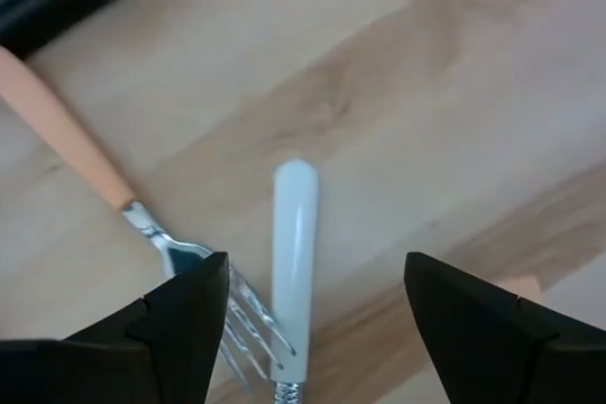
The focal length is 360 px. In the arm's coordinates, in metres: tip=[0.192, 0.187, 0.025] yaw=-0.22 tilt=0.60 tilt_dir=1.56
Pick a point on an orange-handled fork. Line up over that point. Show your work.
Orange-handled fork: pixel (55, 112)
Where the gripper would land: (323, 275)
Offset right in the image ≈ -0.124 m
Offset up in the image ≈ 0.077 m
Image right, in the arm's axes = (cos(yaw), sin(yaw)) = (cos(-0.22), sin(-0.22)) = (0.976, -0.218)
Image up, in the arm's axes = (-sin(yaw), cos(yaw)) = (0.218, 0.976)
Move = offset right * image right + offset up * image up = -0.124 * (0.976, -0.218) + 0.077 * (0.218, 0.976) = (-0.104, 0.102) m
Goal = tip + move = (0.192, 0.187) + (-0.104, 0.102) = (0.088, 0.289) m
Length of the move = sqrt((-0.104)^2 + 0.102^2) = 0.146 m
Lined up already (within 0.02 m)? 0.146 >= 0.02, so no
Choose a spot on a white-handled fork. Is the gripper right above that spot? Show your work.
White-handled fork: pixel (294, 264)
Where the gripper would land: (323, 275)
Offset right in the image ≈ -0.011 m
Offset up in the image ≈ 0.005 m
Image right, in the arm's axes = (cos(yaw), sin(yaw)) = (cos(-0.22), sin(-0.22)) = (0.976, -0.218)
Image up, in the arm's axes = (-sin(yaw), cos(yaw)) = (0.218, 0.976)
Move = offset right * image right + offset up * image up = -0.011 * (0.976, -0.218) + 0.005 * (0.218, 0.976) = (-0.010, 0.007) m
Goal = tip + move = (0.192, 0.187) + (-0.010, 0.007) = (0.182, 0.194) m
Length of the move = sqrt((-0.010)^2 + 0.007^2) = 0.012 m
Lined up (within 0.02 m)? 0.012 < 0.02, so yes
